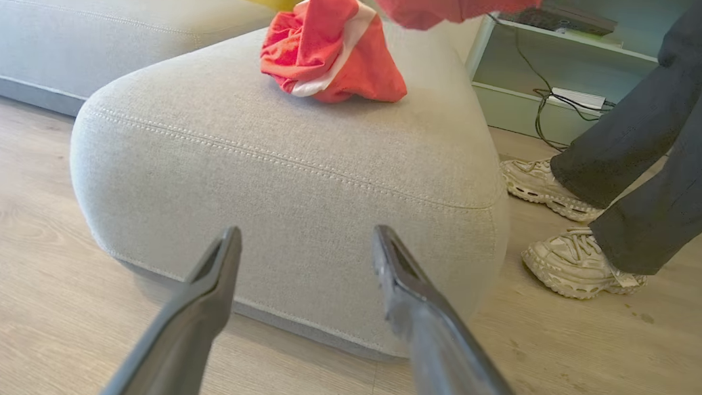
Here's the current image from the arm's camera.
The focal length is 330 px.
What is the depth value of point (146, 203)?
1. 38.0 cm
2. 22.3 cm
1.
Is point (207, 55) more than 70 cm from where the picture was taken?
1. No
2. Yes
1.
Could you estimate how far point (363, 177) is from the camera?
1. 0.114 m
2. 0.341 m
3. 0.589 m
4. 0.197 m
2.
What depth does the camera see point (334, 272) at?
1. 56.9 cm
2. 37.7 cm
2.
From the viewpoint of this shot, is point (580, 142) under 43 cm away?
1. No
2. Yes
1.
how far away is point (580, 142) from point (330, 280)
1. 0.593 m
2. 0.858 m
2.
